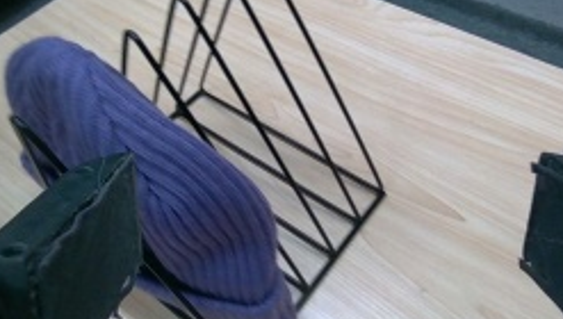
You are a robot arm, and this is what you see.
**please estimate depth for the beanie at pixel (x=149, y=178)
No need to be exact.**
213 millimetres

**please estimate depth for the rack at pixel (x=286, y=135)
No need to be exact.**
409 millimetres

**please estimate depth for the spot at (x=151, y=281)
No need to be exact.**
288 millimetres

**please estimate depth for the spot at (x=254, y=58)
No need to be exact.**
469 millimetres

